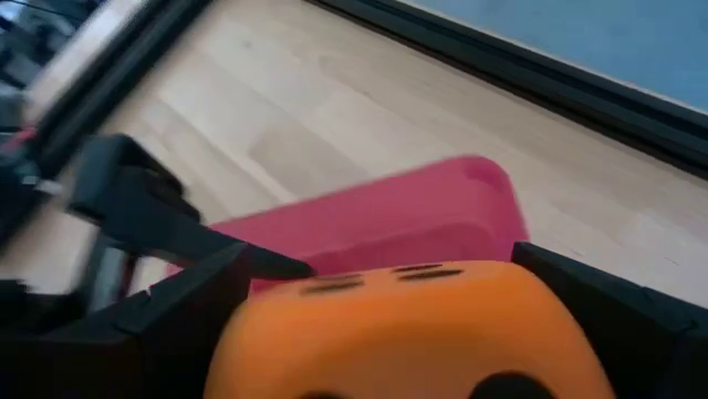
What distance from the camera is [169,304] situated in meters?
0.068

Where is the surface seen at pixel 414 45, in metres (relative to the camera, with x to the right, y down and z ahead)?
(0.049, -0.122, 0.283)

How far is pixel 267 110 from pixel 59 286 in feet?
0.833

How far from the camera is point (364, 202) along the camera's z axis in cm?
24.2

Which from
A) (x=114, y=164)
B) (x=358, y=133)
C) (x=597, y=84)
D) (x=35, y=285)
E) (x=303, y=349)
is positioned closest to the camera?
(x=303, y=349)

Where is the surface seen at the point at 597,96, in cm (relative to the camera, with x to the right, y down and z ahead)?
(14.4, -6.1, 20.9)

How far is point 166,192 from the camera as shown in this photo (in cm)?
17.1

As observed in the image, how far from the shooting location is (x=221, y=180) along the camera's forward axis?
0.305 metres

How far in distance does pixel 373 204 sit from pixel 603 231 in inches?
5.16

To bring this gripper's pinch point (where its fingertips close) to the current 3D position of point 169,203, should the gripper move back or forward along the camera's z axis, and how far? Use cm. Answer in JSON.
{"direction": "forward", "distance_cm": 6.0}

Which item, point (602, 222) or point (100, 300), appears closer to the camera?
point (100, 300)

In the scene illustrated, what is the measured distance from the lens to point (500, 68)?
241mm

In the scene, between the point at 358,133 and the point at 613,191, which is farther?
the point at 358,133

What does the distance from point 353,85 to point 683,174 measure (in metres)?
0.216

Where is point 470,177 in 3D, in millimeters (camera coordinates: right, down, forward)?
(74, -14, 226)

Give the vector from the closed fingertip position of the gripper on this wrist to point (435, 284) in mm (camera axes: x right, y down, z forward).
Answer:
(6, -1, -36)

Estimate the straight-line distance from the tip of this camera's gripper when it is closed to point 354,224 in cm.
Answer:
12.7

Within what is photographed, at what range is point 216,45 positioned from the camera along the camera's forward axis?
37.3 centimetres

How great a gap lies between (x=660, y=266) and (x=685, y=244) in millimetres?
16

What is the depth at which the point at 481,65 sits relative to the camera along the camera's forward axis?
24.8 centimetres

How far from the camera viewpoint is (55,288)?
0.331 m

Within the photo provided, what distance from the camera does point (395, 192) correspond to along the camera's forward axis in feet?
0.782

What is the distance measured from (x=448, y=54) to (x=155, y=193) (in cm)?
21.6

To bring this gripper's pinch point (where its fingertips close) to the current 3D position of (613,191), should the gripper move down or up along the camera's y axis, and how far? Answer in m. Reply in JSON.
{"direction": "up", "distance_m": 0.024}

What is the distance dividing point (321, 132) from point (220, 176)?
0.097m

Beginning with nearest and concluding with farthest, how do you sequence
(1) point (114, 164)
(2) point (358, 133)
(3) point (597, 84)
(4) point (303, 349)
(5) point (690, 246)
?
(4) point (303, 349)
(1) point (114, 164)
(5) point (690, 246)
(3) point (597, 84)
(2) point (358, 133)
